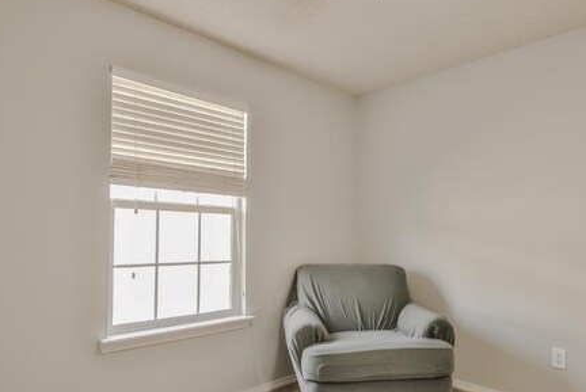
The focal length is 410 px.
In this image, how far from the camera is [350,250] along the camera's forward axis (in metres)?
3.46

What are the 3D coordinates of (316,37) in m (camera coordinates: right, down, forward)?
(0.16, -0.96, 2.59)

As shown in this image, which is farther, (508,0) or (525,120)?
(525,120)

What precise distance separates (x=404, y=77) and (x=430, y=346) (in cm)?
203

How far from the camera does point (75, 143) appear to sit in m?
2.17

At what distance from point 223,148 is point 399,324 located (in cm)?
165

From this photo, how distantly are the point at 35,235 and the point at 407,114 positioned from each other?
2573 millimetres

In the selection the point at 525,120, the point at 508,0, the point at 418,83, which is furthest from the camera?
the point at 418,83

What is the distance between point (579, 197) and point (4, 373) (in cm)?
307

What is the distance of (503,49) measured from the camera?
266 cm

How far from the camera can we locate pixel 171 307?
2.48m

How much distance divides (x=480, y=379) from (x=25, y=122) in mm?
3032

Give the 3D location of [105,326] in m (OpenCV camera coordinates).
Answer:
(-0.96, 0.67, 2.16)

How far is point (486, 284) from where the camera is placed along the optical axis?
2652 millimetres

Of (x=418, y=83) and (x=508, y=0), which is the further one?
(x=418, y=83)

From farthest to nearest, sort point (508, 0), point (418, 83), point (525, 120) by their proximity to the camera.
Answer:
point (418, 83)
point (525, 120)
point (508, 0)

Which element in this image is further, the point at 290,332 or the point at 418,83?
the point at 418,83

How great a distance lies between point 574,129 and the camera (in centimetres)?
233

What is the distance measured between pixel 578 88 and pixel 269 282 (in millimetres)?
2297

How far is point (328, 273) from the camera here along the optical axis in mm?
2953

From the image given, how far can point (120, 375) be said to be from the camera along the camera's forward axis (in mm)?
2187

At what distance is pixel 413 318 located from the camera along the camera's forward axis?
254cm

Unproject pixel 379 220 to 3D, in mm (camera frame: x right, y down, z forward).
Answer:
(727, 208, 3375)
